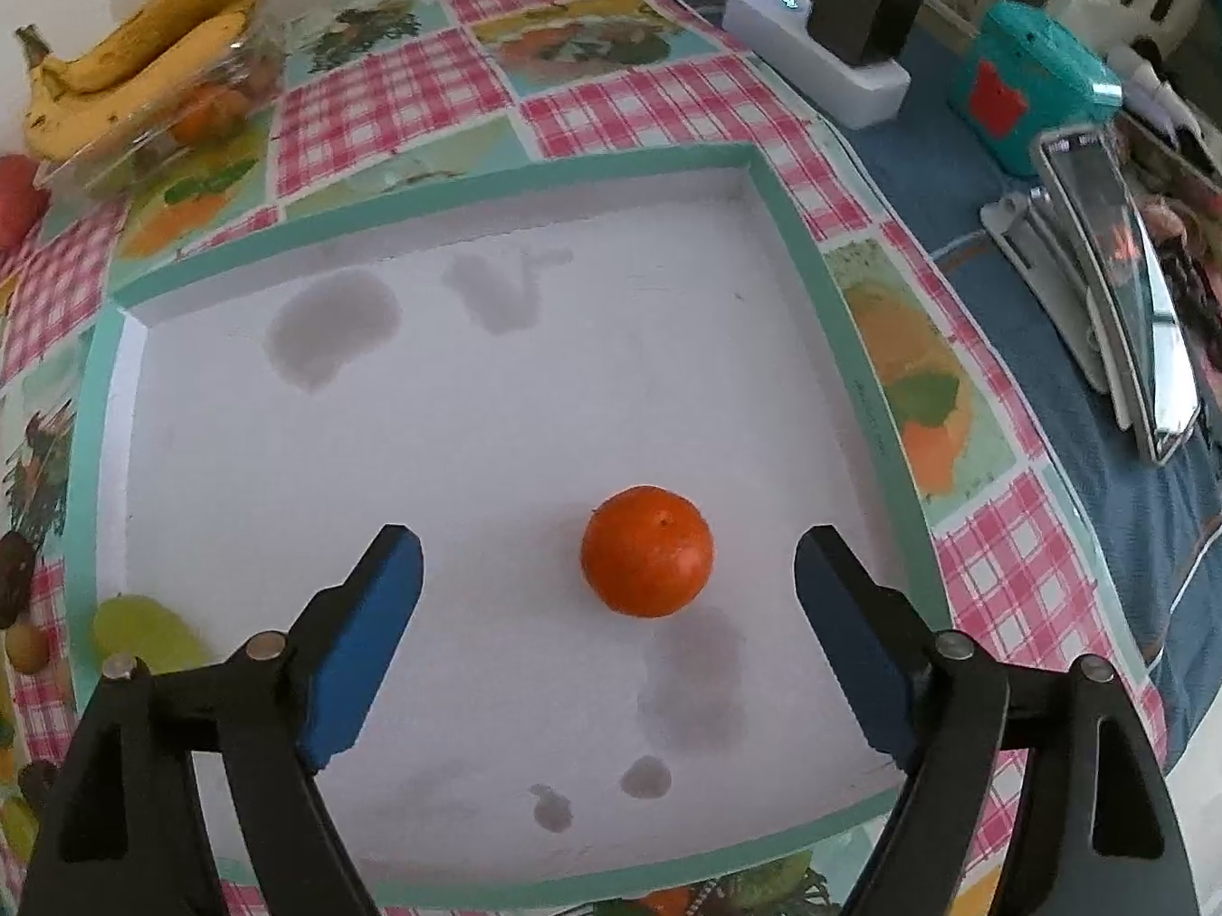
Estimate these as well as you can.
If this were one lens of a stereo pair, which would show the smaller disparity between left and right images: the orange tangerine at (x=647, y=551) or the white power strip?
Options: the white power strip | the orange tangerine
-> the white power strip
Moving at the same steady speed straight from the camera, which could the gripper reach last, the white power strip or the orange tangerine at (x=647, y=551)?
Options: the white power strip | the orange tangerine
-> the white power strip
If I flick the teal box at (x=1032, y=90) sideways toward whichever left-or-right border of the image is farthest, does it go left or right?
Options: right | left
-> left
